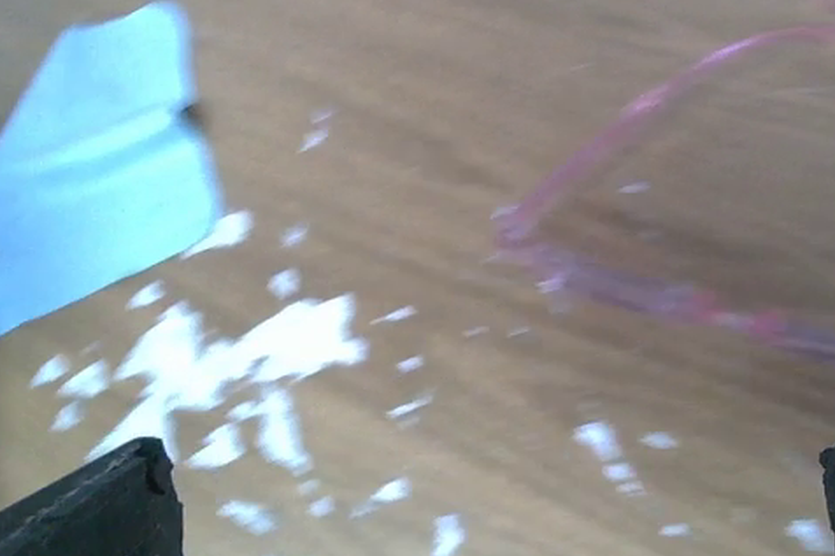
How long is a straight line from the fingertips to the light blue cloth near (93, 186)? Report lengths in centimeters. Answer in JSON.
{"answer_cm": 25.1}
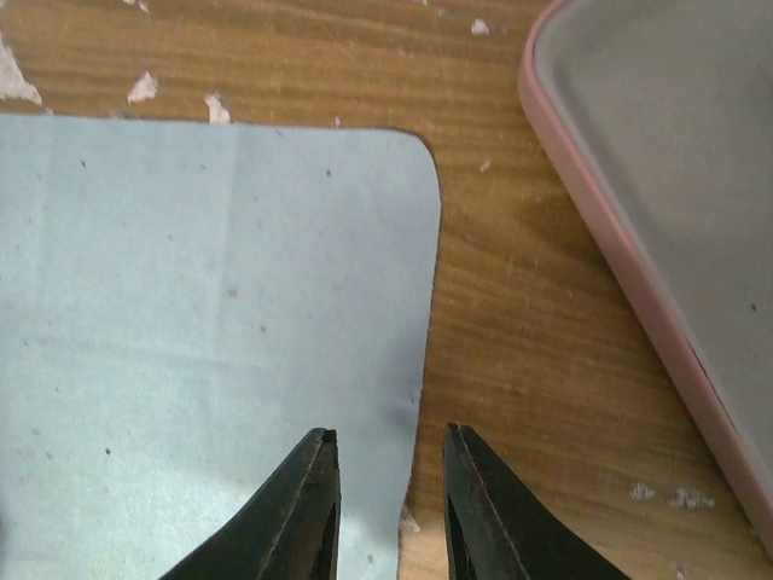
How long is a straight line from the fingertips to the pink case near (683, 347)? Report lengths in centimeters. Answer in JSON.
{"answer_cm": 6.3}
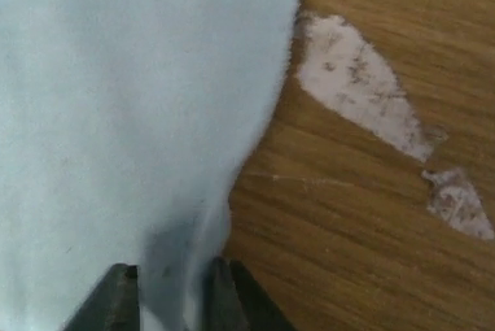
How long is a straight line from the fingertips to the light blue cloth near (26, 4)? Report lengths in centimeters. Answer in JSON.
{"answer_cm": 6.2}
